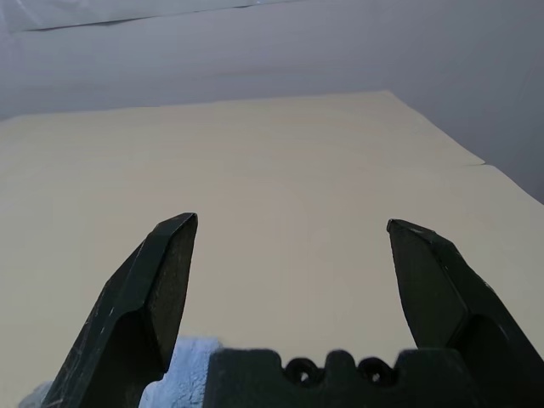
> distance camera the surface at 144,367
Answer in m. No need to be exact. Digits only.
0.08
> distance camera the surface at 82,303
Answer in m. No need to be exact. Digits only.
0.25
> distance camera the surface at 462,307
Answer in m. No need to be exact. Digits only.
0.08
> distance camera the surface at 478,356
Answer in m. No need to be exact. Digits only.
0.08
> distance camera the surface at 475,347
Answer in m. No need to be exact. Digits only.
0.08
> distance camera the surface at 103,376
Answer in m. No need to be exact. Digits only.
0.06
